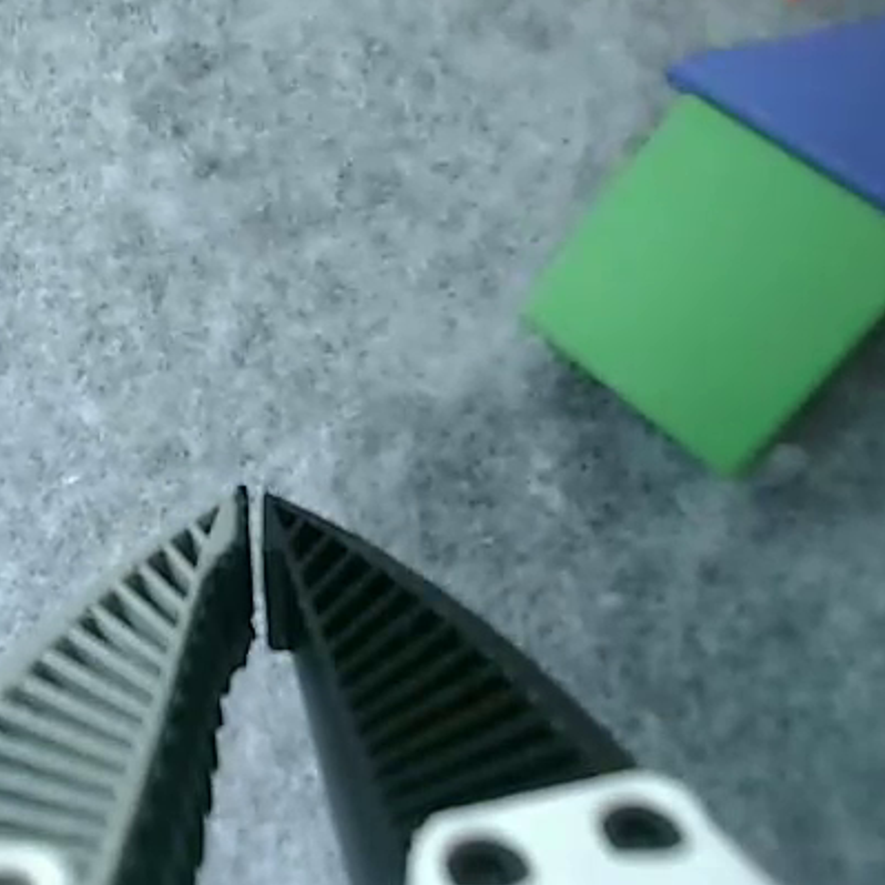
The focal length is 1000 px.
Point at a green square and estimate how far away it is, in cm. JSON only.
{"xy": [724, 276], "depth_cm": 12.5}
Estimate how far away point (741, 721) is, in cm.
12.9
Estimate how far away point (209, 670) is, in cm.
10.3
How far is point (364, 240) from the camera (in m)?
0.152
